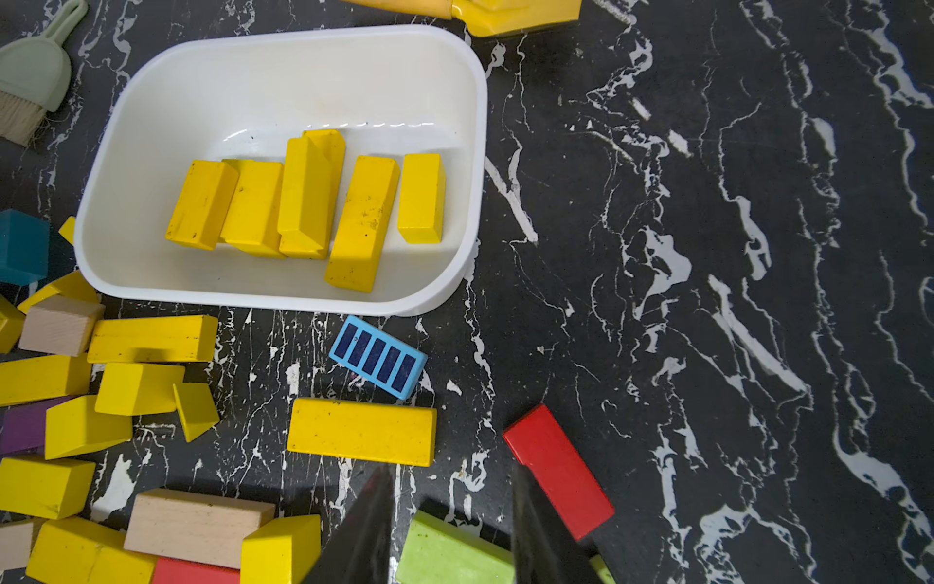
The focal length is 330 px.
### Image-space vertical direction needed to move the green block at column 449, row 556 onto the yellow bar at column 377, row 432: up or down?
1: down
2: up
2: up

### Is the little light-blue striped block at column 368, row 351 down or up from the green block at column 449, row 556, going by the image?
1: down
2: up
2: up

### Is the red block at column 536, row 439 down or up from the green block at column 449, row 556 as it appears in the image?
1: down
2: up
2: up

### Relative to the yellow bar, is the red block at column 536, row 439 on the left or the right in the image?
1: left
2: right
2: right

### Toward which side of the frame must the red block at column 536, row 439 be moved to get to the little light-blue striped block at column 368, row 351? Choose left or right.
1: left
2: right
1: left

